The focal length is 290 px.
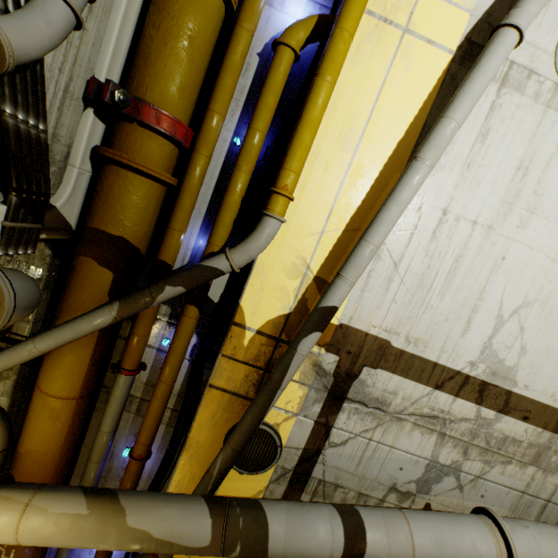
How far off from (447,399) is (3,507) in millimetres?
5314

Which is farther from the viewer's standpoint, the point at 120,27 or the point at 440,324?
the point at 440,324

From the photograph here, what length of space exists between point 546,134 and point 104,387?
6.96 metres

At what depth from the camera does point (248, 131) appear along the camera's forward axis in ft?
11.6

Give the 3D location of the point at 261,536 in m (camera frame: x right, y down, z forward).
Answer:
(-0.18, 2.62, 2.88)

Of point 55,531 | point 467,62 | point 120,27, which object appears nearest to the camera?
point 55,531

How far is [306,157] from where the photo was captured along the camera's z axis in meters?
3.22

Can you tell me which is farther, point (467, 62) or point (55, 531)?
point (467, 62)

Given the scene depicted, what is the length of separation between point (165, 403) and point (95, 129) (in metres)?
3.57

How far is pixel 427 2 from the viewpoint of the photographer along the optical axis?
3.36m

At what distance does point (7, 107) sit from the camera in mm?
2203

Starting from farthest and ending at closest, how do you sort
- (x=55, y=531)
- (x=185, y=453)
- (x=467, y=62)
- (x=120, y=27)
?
(x=185, y=453) > (x=467, y=62) > (x=120, y=27) > (x=55, y=531)

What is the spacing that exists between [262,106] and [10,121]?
2.43 meters

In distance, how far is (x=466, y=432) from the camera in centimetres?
414

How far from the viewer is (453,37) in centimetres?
342

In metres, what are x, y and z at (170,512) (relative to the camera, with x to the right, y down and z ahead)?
(-1.13, 2.42, 2.92)

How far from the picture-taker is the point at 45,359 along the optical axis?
357 cm

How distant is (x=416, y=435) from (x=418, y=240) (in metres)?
2.78

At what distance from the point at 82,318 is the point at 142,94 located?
2609mm

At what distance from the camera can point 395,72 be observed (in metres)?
3.45

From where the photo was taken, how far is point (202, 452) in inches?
158

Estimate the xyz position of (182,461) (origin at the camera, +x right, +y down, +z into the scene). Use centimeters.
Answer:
(-137, 259, 402)

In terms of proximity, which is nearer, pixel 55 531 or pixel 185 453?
pixel 55 531
